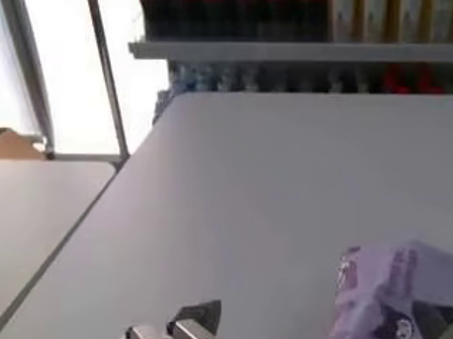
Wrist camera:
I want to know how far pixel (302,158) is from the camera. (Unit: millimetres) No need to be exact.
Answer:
Around 446 millimeters.
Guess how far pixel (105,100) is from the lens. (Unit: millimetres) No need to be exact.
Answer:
1937 millimeters, roughly.
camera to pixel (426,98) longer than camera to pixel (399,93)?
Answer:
no
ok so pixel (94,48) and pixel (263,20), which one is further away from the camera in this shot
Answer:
Pixel (94,48), by depth.
